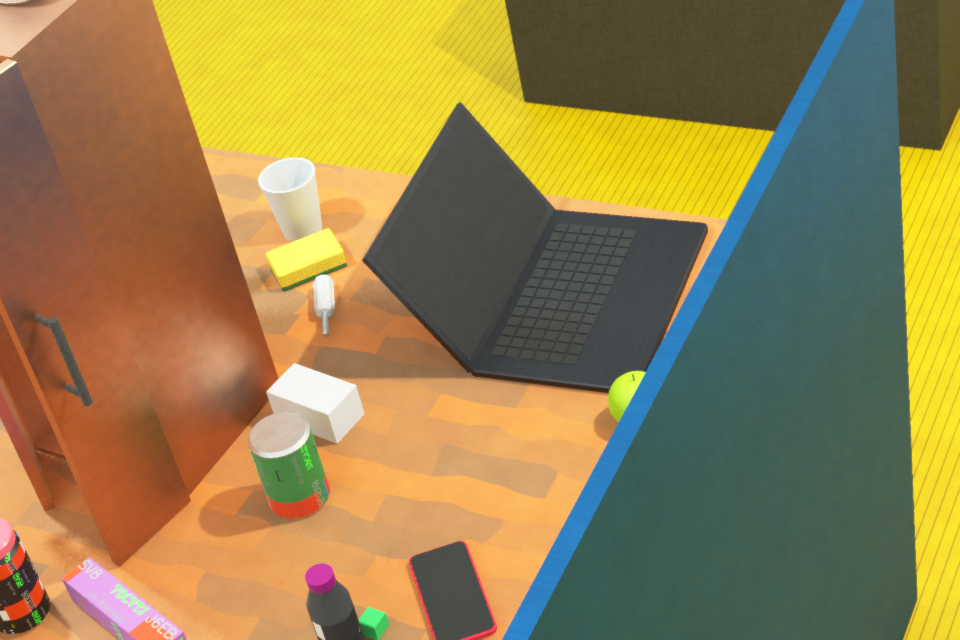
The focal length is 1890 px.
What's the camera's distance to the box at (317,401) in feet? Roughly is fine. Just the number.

8

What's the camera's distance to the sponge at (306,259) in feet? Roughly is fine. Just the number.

8

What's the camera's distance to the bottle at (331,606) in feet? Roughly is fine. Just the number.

6

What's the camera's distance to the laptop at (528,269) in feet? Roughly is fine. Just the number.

8

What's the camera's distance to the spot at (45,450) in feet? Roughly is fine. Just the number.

8

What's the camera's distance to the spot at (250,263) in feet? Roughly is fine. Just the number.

9

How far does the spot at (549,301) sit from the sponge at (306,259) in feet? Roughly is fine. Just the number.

1

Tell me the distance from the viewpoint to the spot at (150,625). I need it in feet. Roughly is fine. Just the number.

7

